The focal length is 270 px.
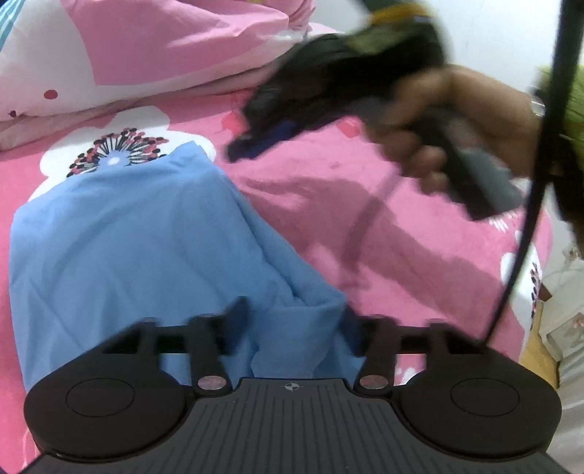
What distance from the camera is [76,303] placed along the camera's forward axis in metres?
0.132

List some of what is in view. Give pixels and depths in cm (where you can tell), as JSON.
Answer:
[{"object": "light blue garment", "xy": [128, 237], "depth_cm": 17.1}, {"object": "pink floral bedsheet", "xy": [365, 226], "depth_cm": 23.6}, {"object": "green fleece sleeve", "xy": [569, 95]}, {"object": "black cable", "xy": [539, 185]}]

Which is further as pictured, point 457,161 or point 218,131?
point 218,131

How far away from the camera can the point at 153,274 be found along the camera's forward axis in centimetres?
16.0

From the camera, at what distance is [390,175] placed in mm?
299

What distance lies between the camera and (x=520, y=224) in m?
0.310

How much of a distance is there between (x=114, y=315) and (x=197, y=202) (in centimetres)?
10.7

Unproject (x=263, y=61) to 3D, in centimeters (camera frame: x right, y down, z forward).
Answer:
(-4.2, -25.4, 31.9)

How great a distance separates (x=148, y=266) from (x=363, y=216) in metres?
0.185

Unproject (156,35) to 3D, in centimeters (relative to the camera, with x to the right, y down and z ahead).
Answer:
(-14.1, -21.2, 19.0)

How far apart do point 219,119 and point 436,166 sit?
263mm

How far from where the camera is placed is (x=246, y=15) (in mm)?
239

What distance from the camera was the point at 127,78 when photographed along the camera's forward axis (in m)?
0.225

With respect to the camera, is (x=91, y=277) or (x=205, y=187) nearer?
(x=91, y=277)

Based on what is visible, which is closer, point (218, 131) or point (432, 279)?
point (432, 279)

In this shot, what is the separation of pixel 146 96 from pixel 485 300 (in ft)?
1.485

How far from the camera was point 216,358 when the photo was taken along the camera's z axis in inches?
2.76

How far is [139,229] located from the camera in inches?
6.97
